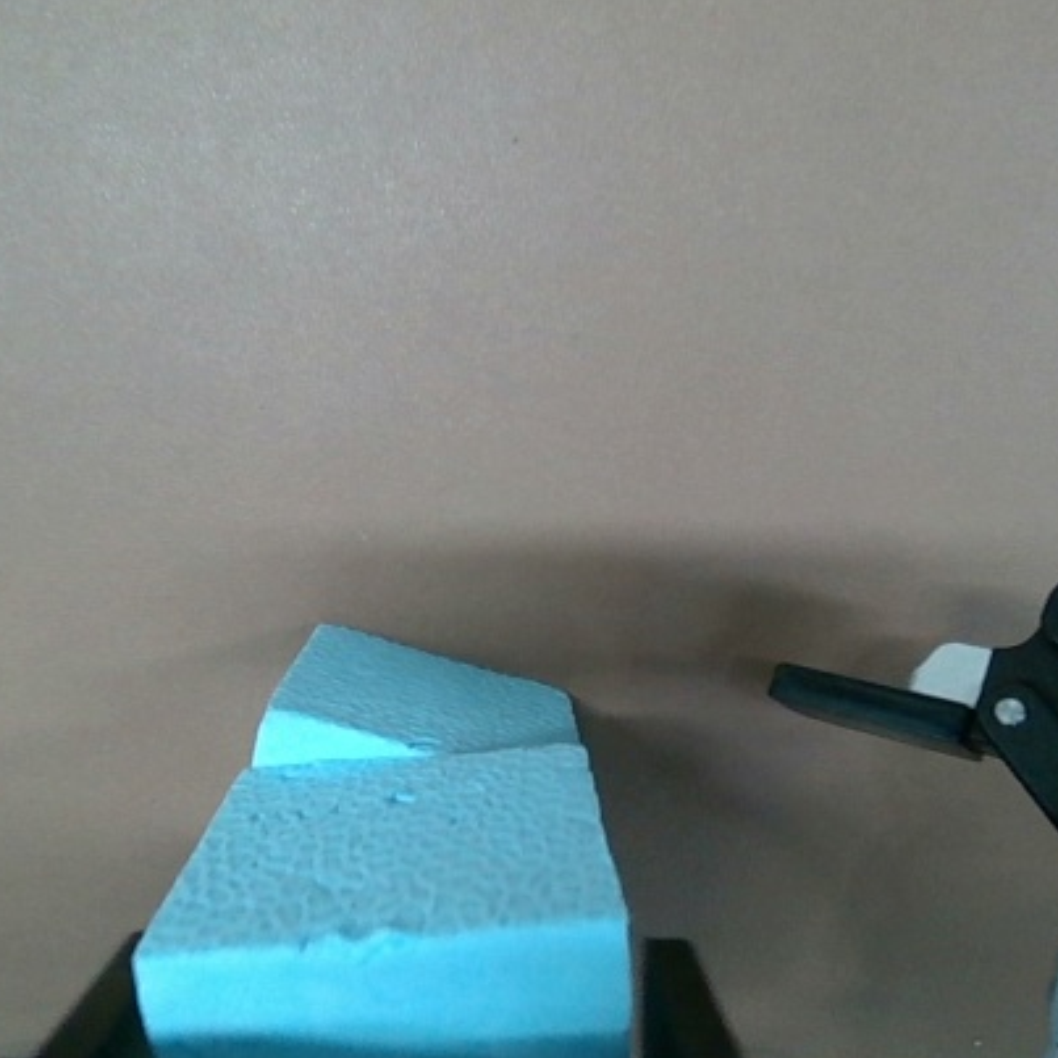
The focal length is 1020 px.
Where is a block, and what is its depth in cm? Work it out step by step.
Location: (381, 962)
Edge pixels: (138, 988), (629, 978)
Size in pixels = √((629 - 138)² + (988 - 978)²) = 491 px
Actual size ≈ 5.7 cm
Depth = focal length × actual size / size in pixels = 1020 × 5.7 / 491 = 11.8 cm
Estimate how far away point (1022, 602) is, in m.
0.231
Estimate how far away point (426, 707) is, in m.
0.196
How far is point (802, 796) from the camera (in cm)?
24.1
